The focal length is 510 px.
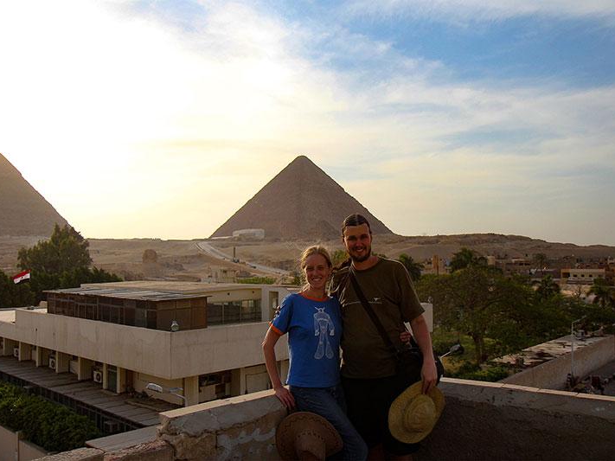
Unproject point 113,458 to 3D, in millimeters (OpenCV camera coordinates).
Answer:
(-1032, 1218, 2702)

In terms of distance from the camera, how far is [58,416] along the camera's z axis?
14085 mm

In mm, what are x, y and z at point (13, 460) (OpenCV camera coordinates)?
(-8842, 6924, 15167)

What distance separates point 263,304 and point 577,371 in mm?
14589

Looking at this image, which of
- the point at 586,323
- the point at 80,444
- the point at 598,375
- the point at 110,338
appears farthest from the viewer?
the point at 586,323

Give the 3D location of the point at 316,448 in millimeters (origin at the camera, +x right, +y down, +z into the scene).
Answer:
(50, 1268, 2978)

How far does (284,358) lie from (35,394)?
29.0 feet

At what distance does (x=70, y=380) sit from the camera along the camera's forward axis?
1880 centimetres

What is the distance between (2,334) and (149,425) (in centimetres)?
1353

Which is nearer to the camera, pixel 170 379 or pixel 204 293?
pixel 170 379

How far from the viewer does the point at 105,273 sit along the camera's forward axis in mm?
39317

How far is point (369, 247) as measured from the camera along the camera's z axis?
3.29 meters

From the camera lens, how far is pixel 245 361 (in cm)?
1631

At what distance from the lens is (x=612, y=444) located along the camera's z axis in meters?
2.98

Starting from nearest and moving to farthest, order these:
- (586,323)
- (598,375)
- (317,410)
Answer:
(317,410), (598,375), (586,323)

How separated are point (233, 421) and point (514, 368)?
19812mm

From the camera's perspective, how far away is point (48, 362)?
21.7 meters

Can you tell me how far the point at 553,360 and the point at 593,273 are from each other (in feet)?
181

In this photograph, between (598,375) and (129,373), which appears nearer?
(129,373)

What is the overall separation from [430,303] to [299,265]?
21.9m

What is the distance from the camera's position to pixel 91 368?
1913 centimetres

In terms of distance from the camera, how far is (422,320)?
3217 mm

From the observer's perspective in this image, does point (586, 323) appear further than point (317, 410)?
Yes
